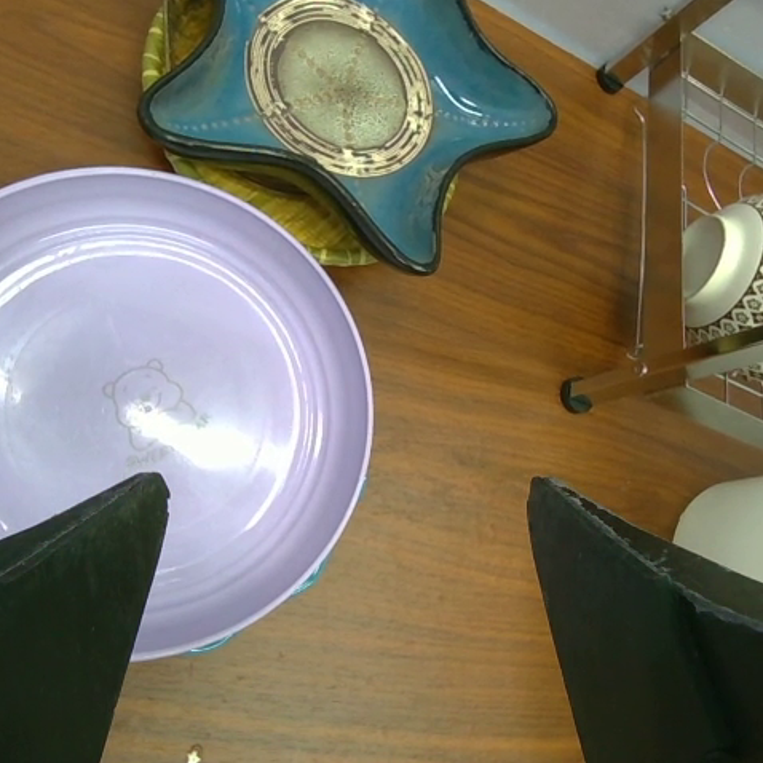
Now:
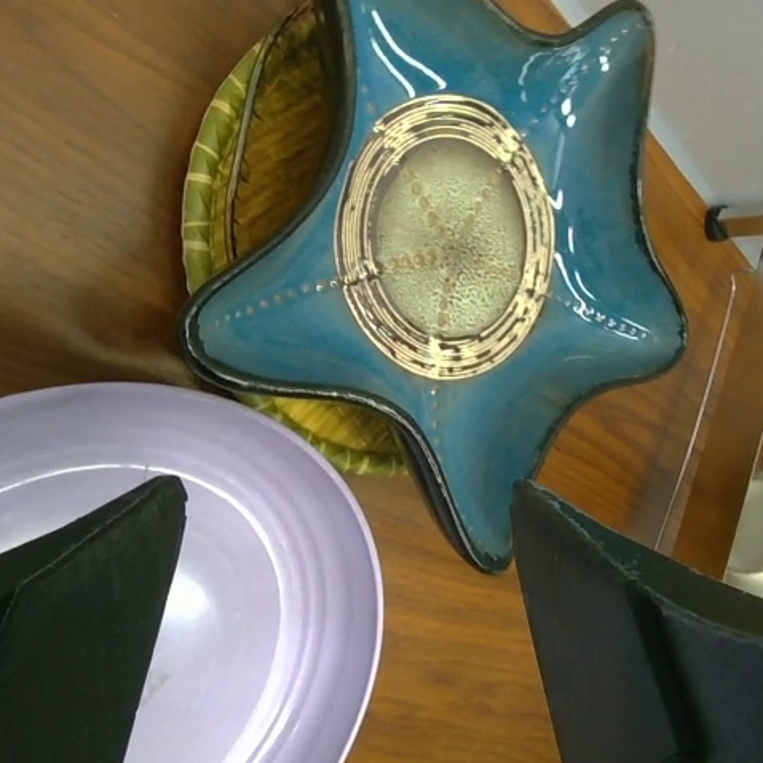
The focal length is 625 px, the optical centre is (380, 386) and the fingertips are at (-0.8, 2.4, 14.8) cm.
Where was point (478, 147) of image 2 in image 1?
[341, 23]
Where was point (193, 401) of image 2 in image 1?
[171, 184]
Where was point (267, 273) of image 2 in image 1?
[202, 104]
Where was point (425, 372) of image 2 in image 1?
[345, 172]
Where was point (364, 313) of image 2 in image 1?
[285, 136]
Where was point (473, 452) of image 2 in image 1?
[397, 215]
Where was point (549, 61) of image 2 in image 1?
out of view
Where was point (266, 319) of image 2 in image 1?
[209, 135]
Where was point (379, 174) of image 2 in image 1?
[270, 48]
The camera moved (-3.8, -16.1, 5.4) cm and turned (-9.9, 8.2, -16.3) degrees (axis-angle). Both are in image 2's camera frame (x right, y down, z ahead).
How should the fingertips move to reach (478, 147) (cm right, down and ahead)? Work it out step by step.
Same point in image 1: (341, 23)
Lens distortion: small
With the camera's turn undone = (341, 23) rotated by (9.9, -8.2, 16.3) degrees = (376, -151)
Parallax in y = -151 - 147 = -298 px
Pixels from centre = -151 - 386 = -537 px
Depth = (focal length · move down - pixels from centre · move ahead) / parallax = (625 · (-16.1) - (-537) · 5.4) / (-298) = (-10062.5 - (-2899.8)) / (-298) = -7162.7 / (-298) = 24.0 cm
Right of the camera = (x - centre x) · depth / focal length = (478 - 380) · 24.0 / 625 = 3.8 cm
Down from the camera = (y - centre y) · depth / focal length = (147 - 386) · 24.0 / 625 = -9.2 cm
Offset = (right, down, depth) - fingertips = (3.8, -9.2, 24.0) - (-0.8, 2.4, 14.8) = (4.6, -11.6, 9.2) cm
Is that point where the fingertips would close? no
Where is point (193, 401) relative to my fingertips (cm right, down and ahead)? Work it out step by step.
Same point in image 1: (171, 184)
Lens distortion: small
With the camera's turn undone = (171, 184) rotated by (9.9, -8.2, 16.3) degrees = (137, -32)
Parallax in y = -32 - 401 = -433 px
Pixels from centre = -32 - 386 = -418 px
Depth = (focal length · move down - pixels from centre · move ahead) / parallax = (625 · (-16.1) - (-418) · 5.4) / (-433) = (-10062.5 - (-2257.2)) / (-433) = -7805.3 / (-433) = 18.0 cm
Right of the camera = (x - centre x) · depth / focal length = (193 - 380) · 18.0 / 625 = -5.4 cm
Down from the camera = (y - centre y) · depth / focal length = (401 - 386) · 18.0 / 625 = 0.4 cm
Offset = (right, down, depth) - fingertips = (-5.4, 0.4, 18.0) - (-0.8, 2.4, 14.8) = (-4.6, -2.0, 3.2) cm
Is that point where the fingertips would close? no
